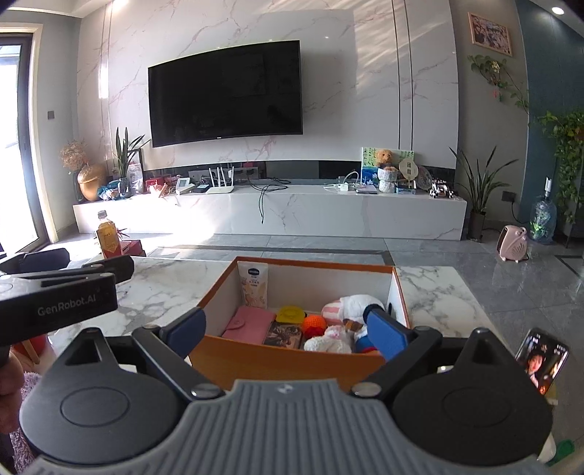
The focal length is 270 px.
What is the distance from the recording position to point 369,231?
1820mm

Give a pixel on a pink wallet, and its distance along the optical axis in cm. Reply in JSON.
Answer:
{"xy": [250, 325], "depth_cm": 47.1}

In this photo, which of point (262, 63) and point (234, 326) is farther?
point (262, 63)

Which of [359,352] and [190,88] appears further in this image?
[190,88]

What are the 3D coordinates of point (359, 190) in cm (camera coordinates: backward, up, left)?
(-180.0, 38.1, -48.6)

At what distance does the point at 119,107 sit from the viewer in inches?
73.85

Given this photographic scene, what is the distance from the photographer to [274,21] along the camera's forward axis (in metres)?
1.485

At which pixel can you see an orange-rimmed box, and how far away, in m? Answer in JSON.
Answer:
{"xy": [277, 360], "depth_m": 0.303}

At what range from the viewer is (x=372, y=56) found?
1.521 meters

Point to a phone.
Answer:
(544, 360)

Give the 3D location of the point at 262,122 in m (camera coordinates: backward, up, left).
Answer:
(-1.748, 0.853, 0.173)

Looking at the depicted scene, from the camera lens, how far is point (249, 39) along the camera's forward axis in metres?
1.569

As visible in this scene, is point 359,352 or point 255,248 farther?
point 255,248

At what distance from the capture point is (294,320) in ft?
1.571

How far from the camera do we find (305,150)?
1.896 metres

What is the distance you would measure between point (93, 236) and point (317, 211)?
6.606ft

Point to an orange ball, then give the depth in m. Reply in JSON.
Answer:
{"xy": [315, 322], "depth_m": 0.435}

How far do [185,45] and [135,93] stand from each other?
1.985ft

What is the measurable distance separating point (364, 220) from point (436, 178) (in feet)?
2.317

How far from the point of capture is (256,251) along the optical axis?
1715 mm

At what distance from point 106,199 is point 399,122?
2494 millimetres

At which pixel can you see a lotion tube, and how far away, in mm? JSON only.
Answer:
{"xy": [253, 285], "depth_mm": 500}

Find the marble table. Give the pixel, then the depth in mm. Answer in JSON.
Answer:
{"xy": [161, 288], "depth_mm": 621}
